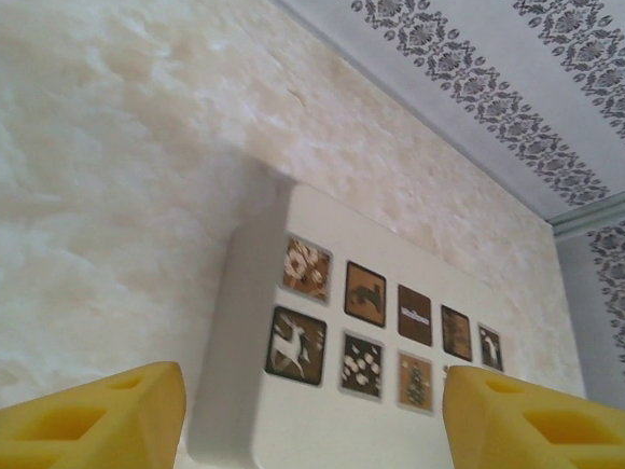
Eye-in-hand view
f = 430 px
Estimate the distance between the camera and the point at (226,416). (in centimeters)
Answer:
Roughly 24.1 centimetres.
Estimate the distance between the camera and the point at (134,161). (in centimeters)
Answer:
Roughly 31.0 centimetres.
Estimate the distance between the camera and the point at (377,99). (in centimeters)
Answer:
Roughly 56.1 centimetres.
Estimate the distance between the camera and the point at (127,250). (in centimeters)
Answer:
Roughly 28.5 centimetres.
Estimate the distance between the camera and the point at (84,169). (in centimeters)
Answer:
Roughly 28.5 centimetres.
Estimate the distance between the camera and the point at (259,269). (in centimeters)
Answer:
Roughly 27.6 centimetres.
